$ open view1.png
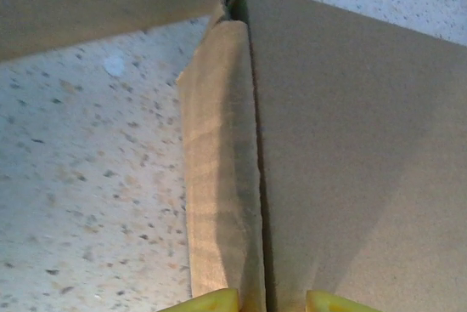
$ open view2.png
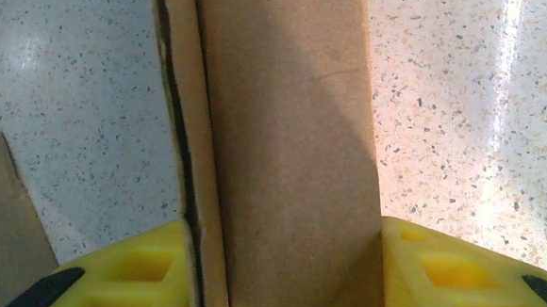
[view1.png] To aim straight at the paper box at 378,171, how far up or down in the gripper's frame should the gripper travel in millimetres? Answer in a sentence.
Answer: Viewed through the wrist-mounted camera, the paper box at 378,171 is displaced vertically from the gripper's boresight by 24 mm up.
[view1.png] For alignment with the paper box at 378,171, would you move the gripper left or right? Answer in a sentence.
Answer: With respect to the fingers, the paper box at 378,171 is located on the right.
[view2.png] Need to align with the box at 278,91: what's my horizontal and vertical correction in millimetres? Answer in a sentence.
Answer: In the plane at right angles to the fingers, the tool must move to align with the box at 278,91 by 5 mm to the left and 41 mm up.
